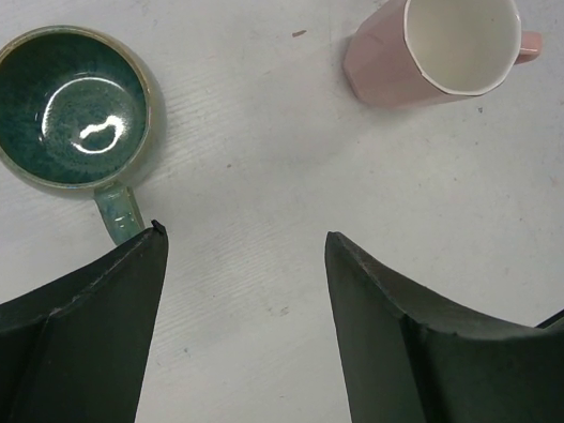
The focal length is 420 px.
Question: A puck slides from the pink mug at pixel (444, 42) horizontally toward the right border of the image. Will it go over the image's central vertical line? Answer in JSON.
Answer: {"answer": "no"}

Question: Want the teal mug at pixel (73, 106) closer to the image centre? Push it from which side, right or left? Answer in JSON.
Answer: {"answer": "left"}

Question: Which side edge of the image is the pink mug at pixel (444, 42) not nearer to than the teal mug at pixel (73, 106), right or left? Answer in JSON.
Answer: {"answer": "left"}

Question: If a scanner read this picture from top to bottom, which of the teal mug at pixel (73, 106) or the pink mug at pixel (444, 42) would get scanned first? Answer in JSON.
Answer: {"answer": "the pink mug"}

